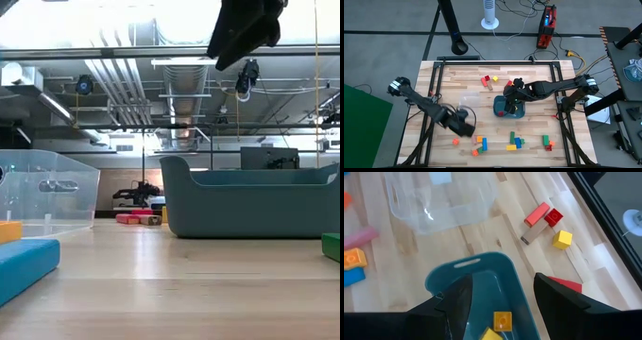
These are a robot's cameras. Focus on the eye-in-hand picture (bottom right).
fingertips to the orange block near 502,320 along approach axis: 4.7 in
